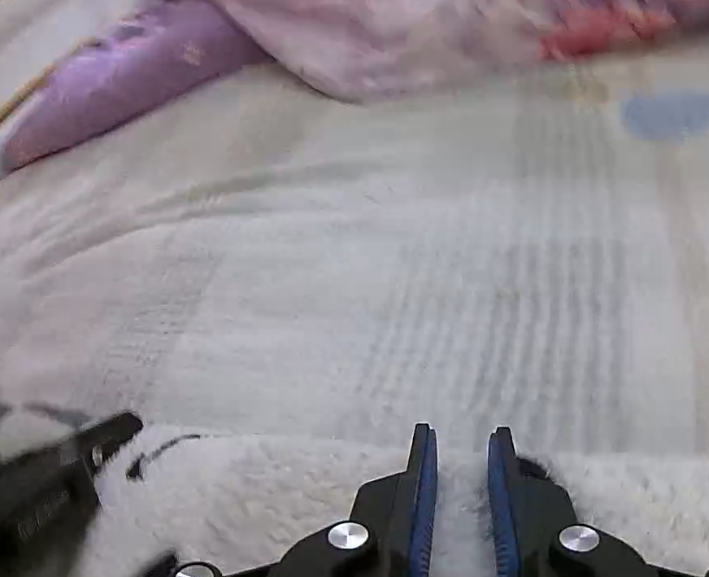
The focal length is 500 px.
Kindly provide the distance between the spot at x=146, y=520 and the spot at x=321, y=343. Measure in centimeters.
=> Approx. 10 cm.
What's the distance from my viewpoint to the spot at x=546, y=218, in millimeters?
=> Approx. 204 mm.
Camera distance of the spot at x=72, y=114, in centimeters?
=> Approx. 69 cm.
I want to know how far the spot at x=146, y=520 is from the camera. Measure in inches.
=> Approx. 6 in.
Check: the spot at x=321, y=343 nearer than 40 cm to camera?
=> Yep.
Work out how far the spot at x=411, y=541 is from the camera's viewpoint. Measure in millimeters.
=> Approx. 82 mm.
